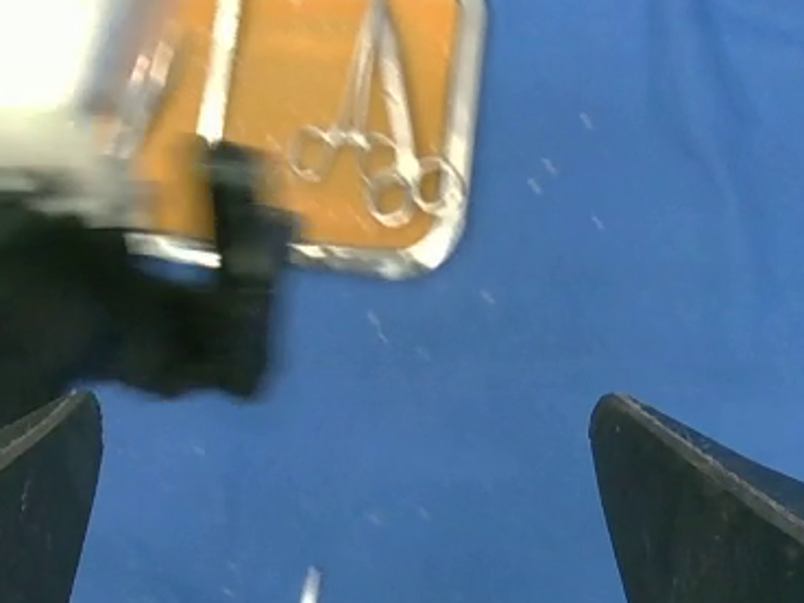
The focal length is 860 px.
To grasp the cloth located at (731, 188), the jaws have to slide right.
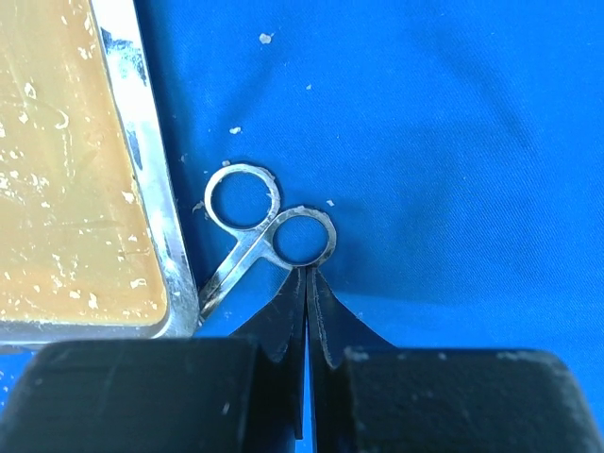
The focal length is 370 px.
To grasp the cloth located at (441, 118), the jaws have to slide right.
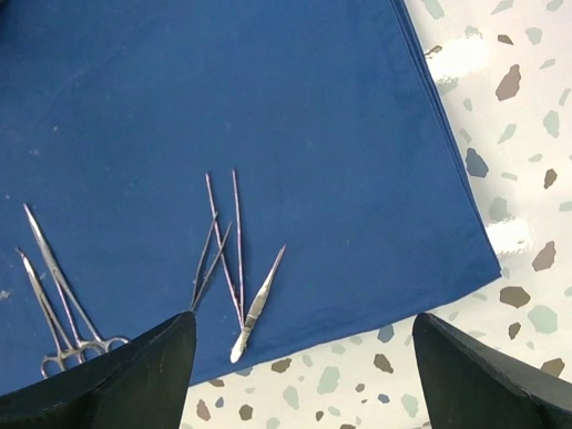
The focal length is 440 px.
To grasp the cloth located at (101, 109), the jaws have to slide left.
